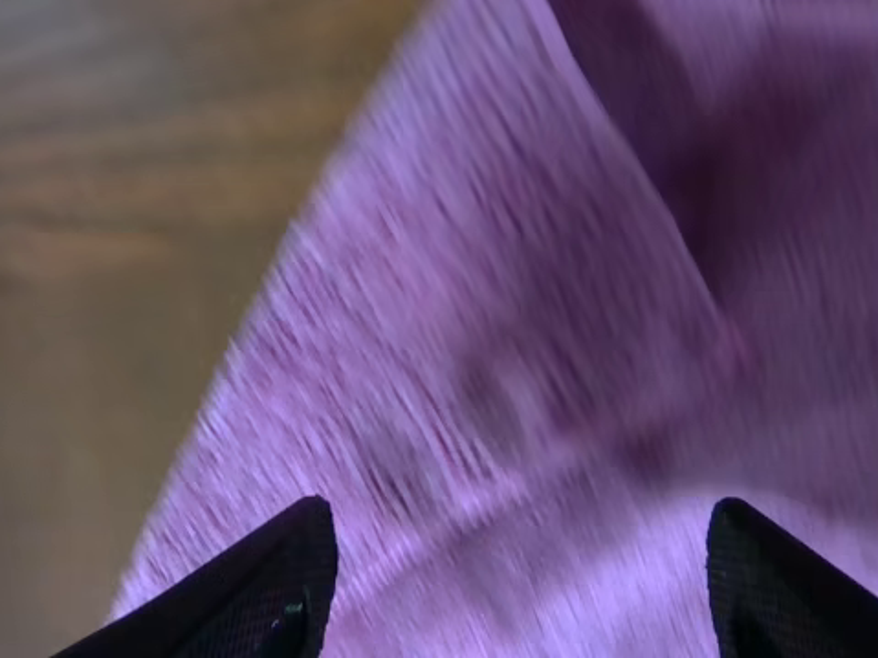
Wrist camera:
the purple cloth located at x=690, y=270 fingertip range (inches) ... 2
